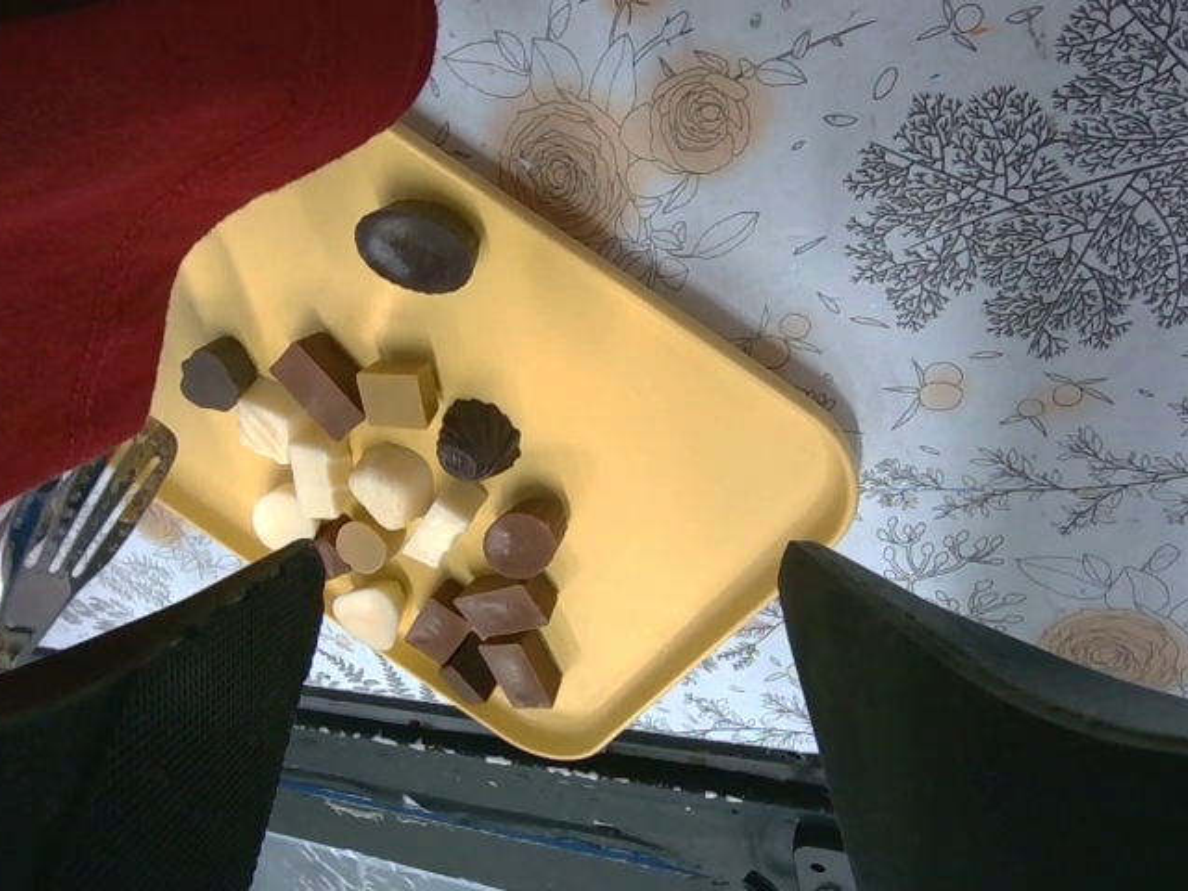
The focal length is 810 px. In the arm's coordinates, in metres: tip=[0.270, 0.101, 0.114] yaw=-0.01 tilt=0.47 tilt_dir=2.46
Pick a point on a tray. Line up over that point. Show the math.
Tray: at (658, 446)
Going straight down, the gripper lands at: (689, 334)
Error right in the image ≈ -0.009 m
Error up in the image ≈ -0.045 m
Image right, in the arm's axes = (cos(yaw), sin(yaw)) = (cos(-0.01), sin(-0.01)) = (1.000, -0.010)
Image up, in the arm's axes = (-sin(yaw), cos(yaw)) = (0.010, 1.000)
Move = error right * image right + error up * image up = -0.009 * (1.000, -0.010) + (-0.045) * (0.010, 1.000) = (-0.009, -0.045) m
New position = tip + move = (0.270, 0.101) + (-0.009, -0.045) = (0.261, 0.056) m
Length of the move = sqrt((-0.009)^2 + (-0.045)^2) = 0.046 m
Lined up to begin with (within 0.02 m)? 0.046 >= 0.02, so no
